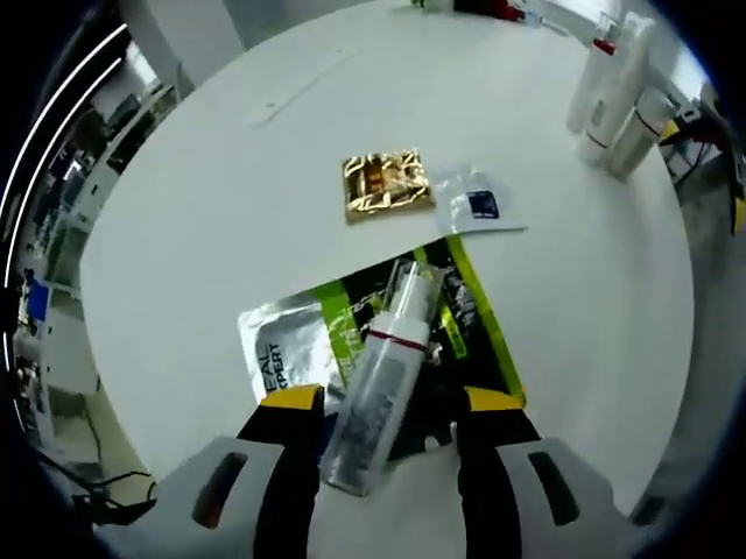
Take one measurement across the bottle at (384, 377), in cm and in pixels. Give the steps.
Physical size ≈ 2.8 cm
Endpoints: (355, 367), (413, 387)
Apparent size = √((413 - 355)² + (387 - 367)²) = 61 px
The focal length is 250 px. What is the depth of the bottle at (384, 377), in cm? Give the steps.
Depth = focal length × physical size / apparent size = 250 × 2.8 / 61 = 11.5 cm
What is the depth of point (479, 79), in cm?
22.5
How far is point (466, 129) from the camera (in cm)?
19.1
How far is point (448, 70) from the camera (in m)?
0.24
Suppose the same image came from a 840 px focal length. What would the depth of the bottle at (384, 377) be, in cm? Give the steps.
Depth = focal length × physical size / apparent size = 840 × 2.8 / 61 = 38.6 cm
